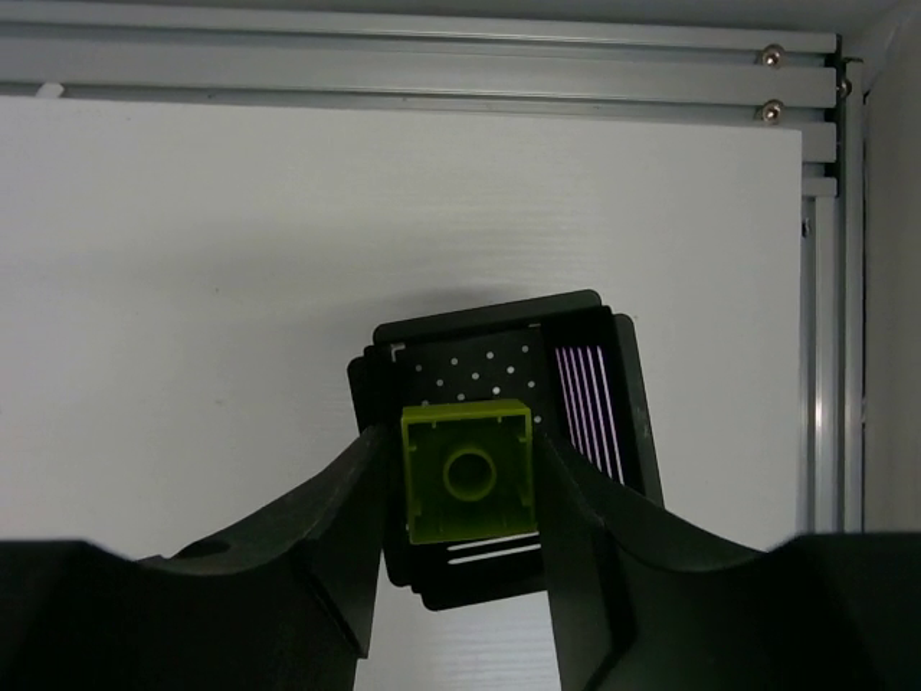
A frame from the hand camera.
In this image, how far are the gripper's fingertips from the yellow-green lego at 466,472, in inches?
0.5 inches.

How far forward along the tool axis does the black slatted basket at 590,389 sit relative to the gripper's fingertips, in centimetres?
3.8 centimetres.

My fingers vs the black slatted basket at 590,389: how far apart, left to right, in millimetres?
45 millimetres right.

